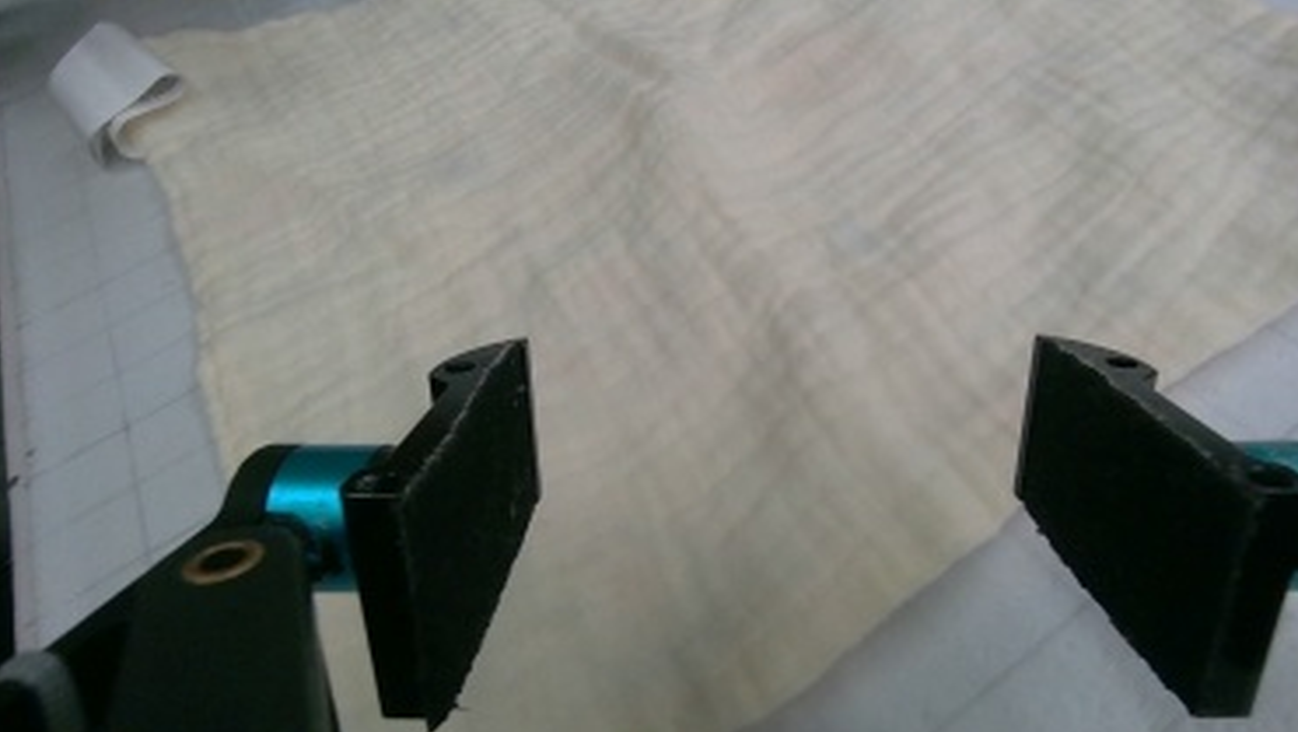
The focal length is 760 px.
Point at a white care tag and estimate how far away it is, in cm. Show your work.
Location: (113, 85)
Opposite edges: (81, 128), (146, 50)
Span in the image = sqrt((146 - 81)^2 + (128 - 50)^2) = 102 px
Physical span: about 3.6 cm
Depth = focal length * physical span / span in the image = 760 * 3.6 / 102 = 26.8 cm
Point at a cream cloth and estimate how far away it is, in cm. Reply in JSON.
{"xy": [778, 166], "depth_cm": 19.9}
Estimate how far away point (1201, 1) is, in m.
0.212
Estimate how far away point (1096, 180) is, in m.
0.180
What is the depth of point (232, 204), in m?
0.227
